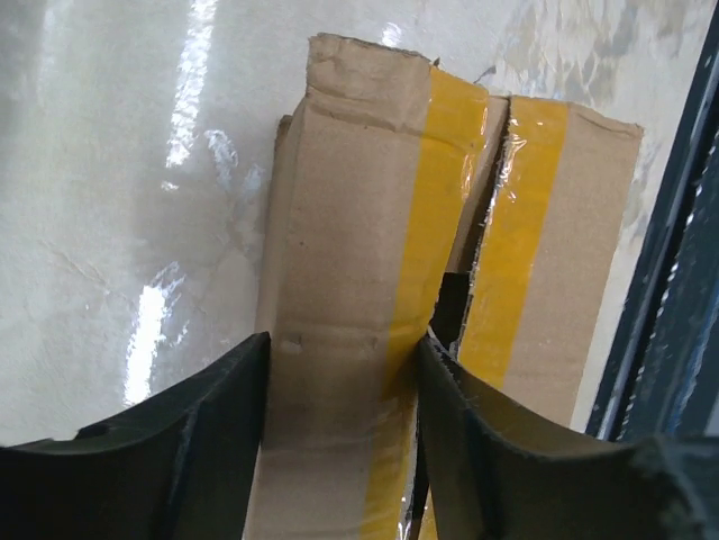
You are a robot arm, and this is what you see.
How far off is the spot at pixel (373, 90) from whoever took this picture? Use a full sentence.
In this image, the depth of the spot at pixel (373, 90) is roughly 4.4 inches.
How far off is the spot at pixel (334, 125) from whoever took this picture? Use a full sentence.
In this image, the depth of the spot at pixel (334, 125) is roughly 4.5 inches.
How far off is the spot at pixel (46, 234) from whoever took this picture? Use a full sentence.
In this image, the depth of the spot at pixel (46, 234) is roughly 8.4 inches.
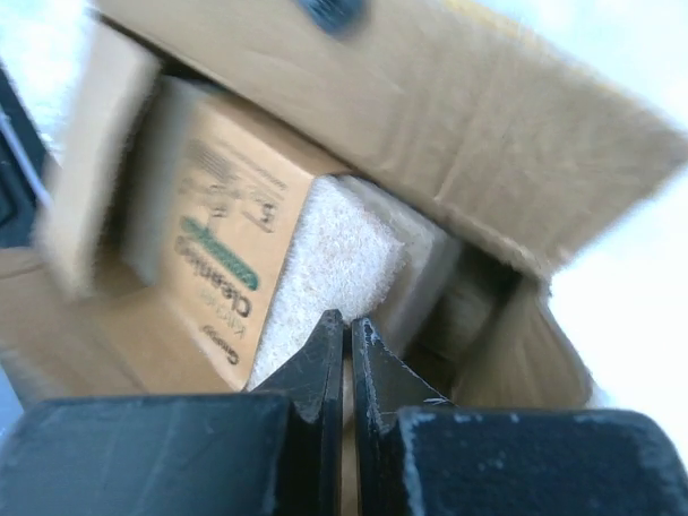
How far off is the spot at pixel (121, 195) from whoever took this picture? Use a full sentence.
In this image, the depth of the spot at pixel (121, 195) is roughly 8.5 inches.
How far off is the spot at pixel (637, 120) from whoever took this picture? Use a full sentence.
In this image, the depth of the spot at pixel (637, 120) is roughly 4.0 inches.
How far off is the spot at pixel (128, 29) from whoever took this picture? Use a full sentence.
In this image, the depth of the spot at pixel (128, 29) is roughly 6.9 inches.
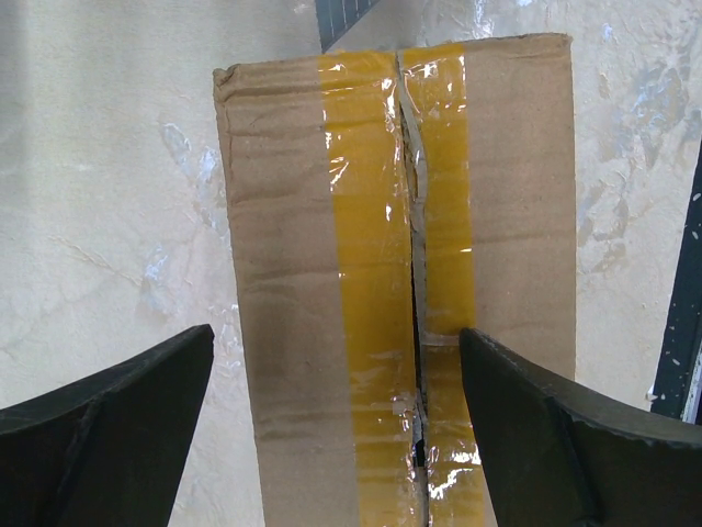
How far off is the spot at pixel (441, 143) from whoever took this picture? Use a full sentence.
In this image, the depth of the spot at pixel (441, 143) is roughly 5.1 inches.
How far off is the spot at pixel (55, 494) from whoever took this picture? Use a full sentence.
In this image, the depth of the spot at pixel (55, 494) is roughly 2.8 inches.
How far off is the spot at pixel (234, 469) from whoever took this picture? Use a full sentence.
In this image, the depth of the spot at pixel (234, 469) is roughly 12.0 inches.
